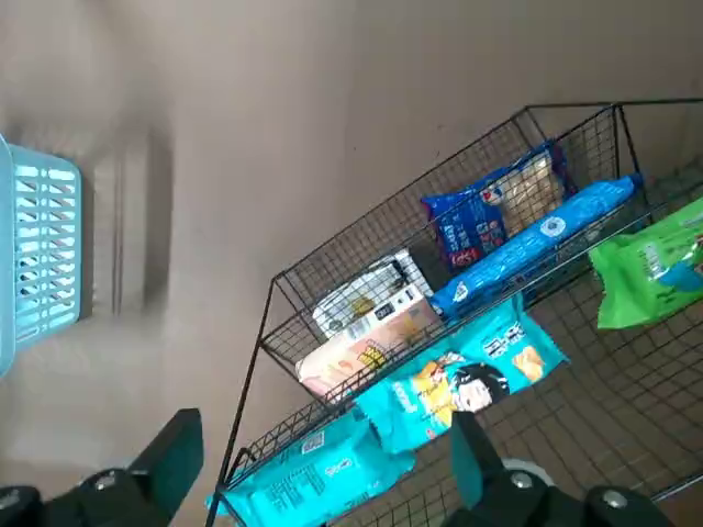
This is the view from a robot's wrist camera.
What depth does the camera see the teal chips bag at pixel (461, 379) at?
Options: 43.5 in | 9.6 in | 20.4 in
9.6 in
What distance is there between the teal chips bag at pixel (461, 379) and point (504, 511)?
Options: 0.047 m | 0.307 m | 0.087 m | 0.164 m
0.164 m
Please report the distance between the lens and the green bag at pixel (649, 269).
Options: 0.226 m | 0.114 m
0.226 m
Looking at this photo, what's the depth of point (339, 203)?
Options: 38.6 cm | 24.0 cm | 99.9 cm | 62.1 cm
62.1 cm
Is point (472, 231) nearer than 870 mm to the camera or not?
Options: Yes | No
Yes
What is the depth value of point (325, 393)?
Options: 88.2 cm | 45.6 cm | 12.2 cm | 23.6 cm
45.6 cm
